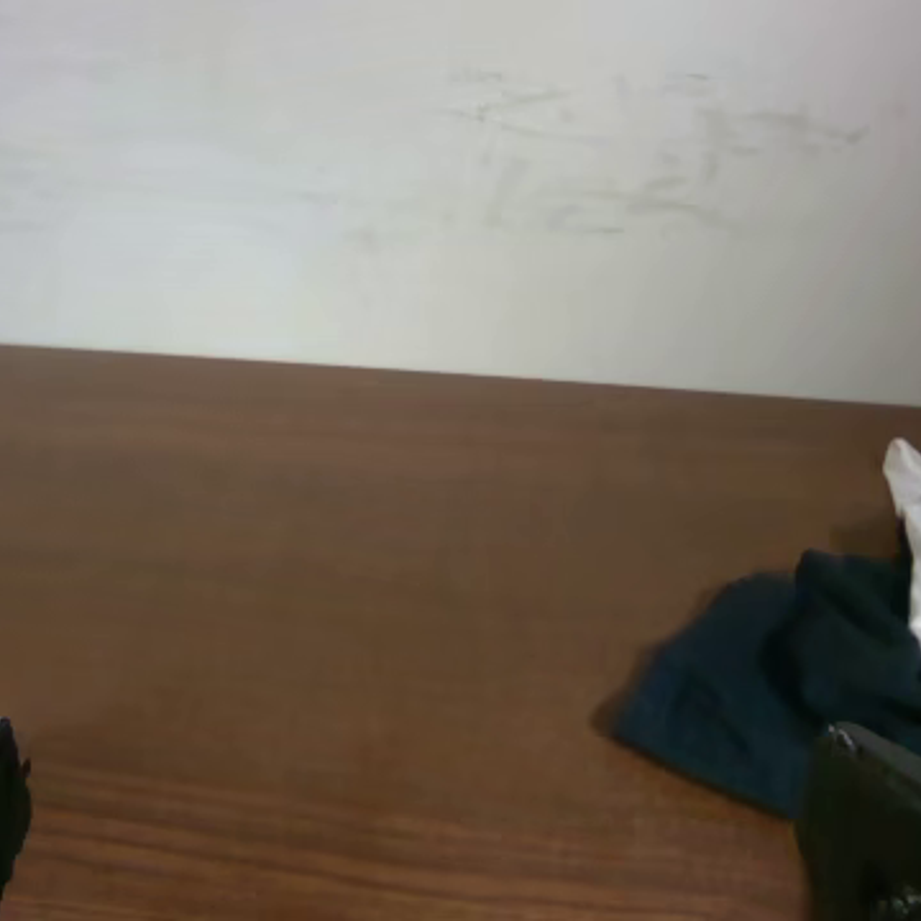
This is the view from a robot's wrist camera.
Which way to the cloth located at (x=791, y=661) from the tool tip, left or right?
Right

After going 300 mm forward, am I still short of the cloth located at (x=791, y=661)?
No

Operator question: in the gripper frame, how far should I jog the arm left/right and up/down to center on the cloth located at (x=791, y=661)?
Right 155 mm and down 147 mm

